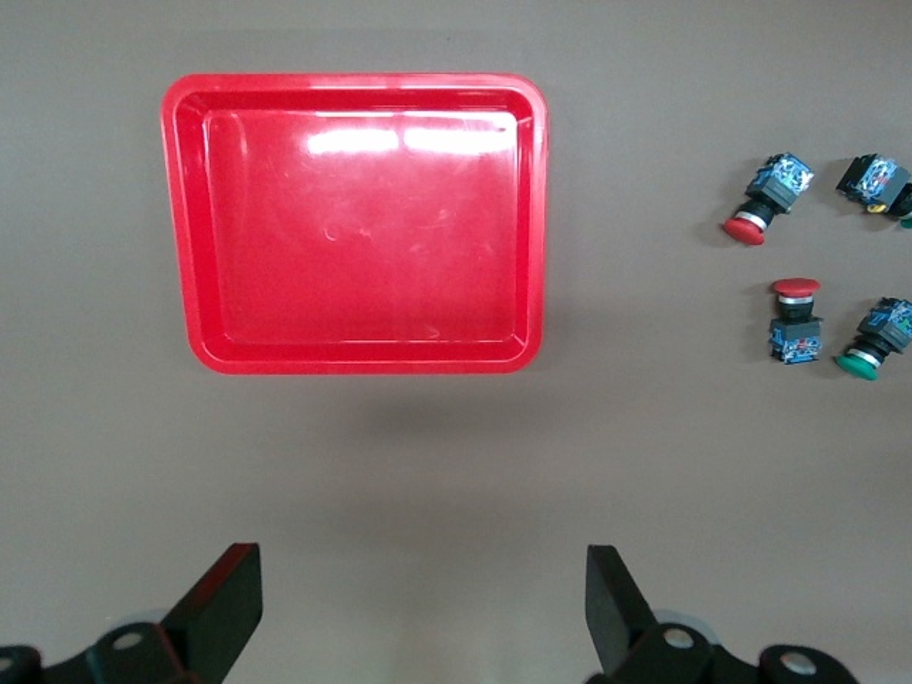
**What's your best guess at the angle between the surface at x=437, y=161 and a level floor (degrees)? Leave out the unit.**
0

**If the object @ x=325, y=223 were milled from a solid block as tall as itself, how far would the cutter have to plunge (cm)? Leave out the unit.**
3

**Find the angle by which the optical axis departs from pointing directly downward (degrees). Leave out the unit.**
14

